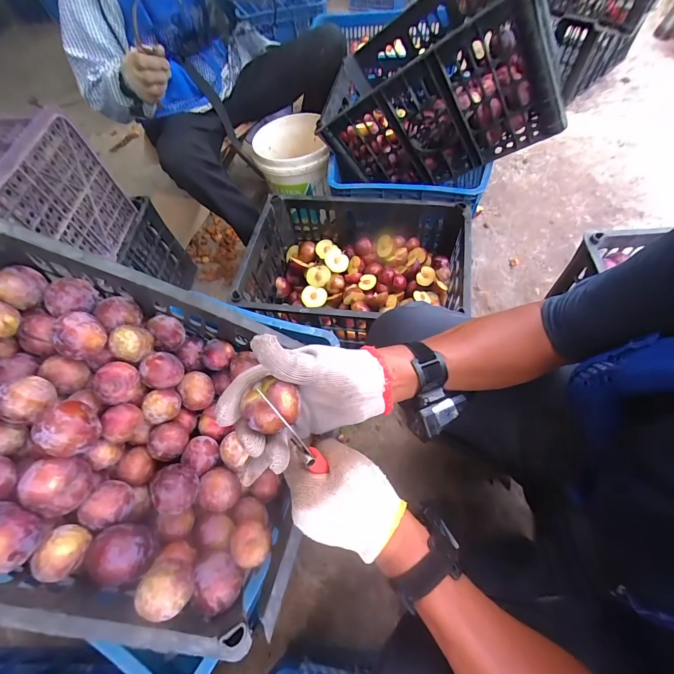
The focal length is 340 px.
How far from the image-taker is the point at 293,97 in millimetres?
1151

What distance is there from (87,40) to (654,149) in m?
1.75

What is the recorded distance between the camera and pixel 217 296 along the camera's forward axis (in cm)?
108.4

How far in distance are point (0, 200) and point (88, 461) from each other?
1.569 feet

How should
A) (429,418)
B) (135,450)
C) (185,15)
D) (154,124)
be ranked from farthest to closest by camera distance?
(154,124) → (185,15) → (135,450) → (429,418)

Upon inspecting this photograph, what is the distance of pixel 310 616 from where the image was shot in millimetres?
622

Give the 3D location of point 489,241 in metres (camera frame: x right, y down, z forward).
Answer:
(0.469, -0.294, 1.040)

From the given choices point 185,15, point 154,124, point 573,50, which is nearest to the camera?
point 185,15

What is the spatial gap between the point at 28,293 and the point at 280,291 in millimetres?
549

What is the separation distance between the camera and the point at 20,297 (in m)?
0.42

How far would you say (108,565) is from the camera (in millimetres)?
361

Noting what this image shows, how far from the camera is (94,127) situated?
153.9 cm

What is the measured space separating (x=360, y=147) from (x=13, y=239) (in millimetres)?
725

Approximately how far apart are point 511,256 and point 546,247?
0.365 feet

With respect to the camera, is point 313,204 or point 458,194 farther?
point 313,204

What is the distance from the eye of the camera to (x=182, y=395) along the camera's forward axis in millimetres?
469

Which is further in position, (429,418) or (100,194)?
(100,194)

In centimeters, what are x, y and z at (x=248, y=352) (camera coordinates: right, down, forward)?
(-13.5, 2.3, 51.6)

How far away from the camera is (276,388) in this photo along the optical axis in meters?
0.29

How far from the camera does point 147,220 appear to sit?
3.020 ft

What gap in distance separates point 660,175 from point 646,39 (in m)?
0.79

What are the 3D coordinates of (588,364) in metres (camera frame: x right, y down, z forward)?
(0.248, 0.028, 0.334)

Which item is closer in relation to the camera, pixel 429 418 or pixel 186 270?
pixel 429 418
